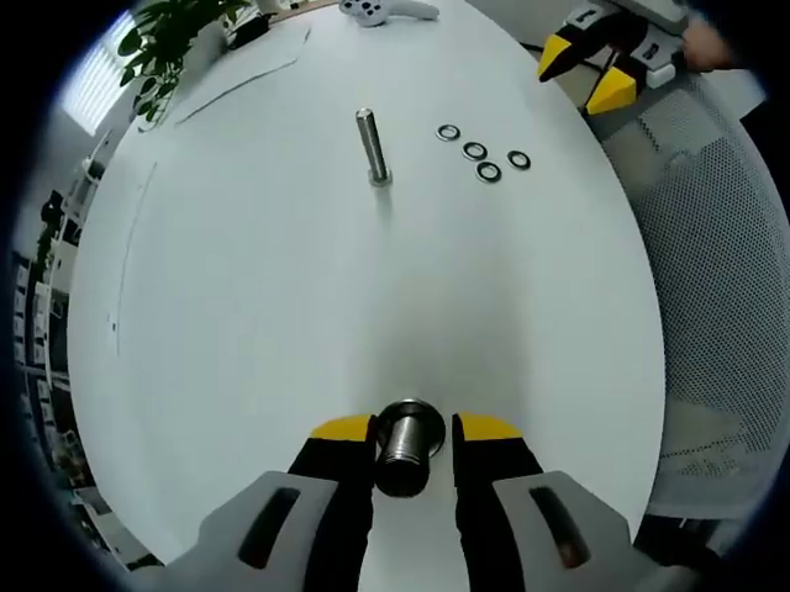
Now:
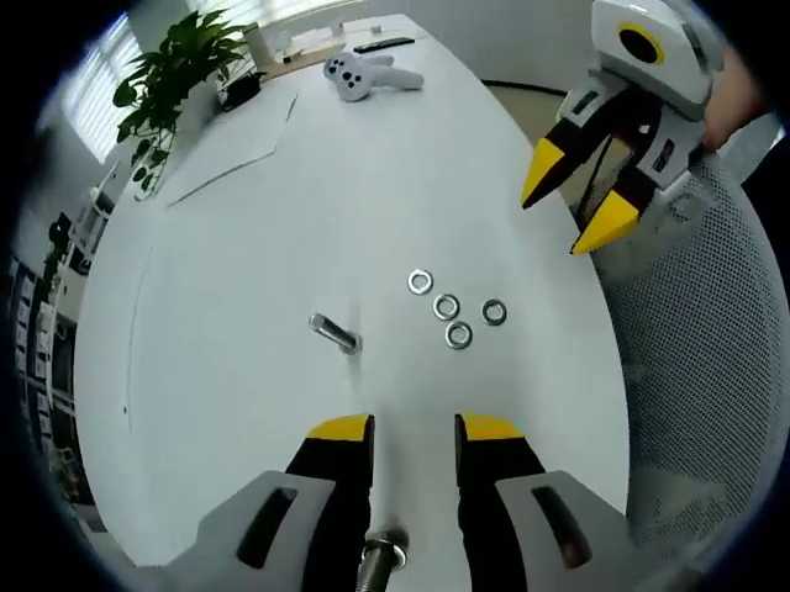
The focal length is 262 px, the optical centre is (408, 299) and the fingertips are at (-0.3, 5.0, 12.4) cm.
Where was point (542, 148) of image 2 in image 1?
[552, 41]
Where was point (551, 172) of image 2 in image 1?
[562, 54]
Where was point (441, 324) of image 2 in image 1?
[470, 163]
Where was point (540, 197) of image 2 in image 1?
[555, 75]
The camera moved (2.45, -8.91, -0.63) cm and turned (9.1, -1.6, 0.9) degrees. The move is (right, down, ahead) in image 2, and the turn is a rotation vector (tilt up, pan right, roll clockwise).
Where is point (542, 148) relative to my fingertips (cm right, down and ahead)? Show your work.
Same point in image 1: (552, 41)
Lens distortion: too large to triangulate
Depth: about 13.2 cm
Right of the camera: about 8.7 cm
Down from the camera: about -9.8 cm
From the fingertips = (right, down, depth) - fingertips = (8.7, -9.8, 13.2) - (-0.3, 5.0, 12.4) = (9.0, -14.8, 0.8) cm
Between the fingers? no
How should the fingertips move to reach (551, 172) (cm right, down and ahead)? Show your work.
Same point in image 1: (562, 54)
Lens distortion: too large to triangulate
Depth: about 13.3 cm
Right of the camera: about 9.0 cm
Down from the camera: about -8.1 cm
From the fingertips = (right, down, depth) - fingertips = (9.0, -8.1, 13.3) - (-0.3, 5.0, 12.4) = (9.3, -13.1, 0.9) cm
Between the fingers? no
